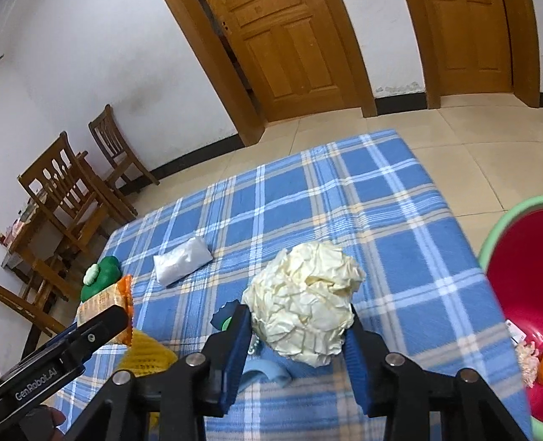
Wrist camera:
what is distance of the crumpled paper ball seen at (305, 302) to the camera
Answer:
9.5 cm.
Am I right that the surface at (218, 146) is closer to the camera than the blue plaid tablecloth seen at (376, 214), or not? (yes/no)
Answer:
No.
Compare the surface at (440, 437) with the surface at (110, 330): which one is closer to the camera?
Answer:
The surface at (440, 437).
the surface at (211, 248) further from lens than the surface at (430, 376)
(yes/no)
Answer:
Yes.
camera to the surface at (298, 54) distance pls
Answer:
155.7 cm.
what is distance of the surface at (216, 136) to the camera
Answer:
191.4 cm.
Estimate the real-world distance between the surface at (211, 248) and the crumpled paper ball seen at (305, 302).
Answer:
21.5 cm.
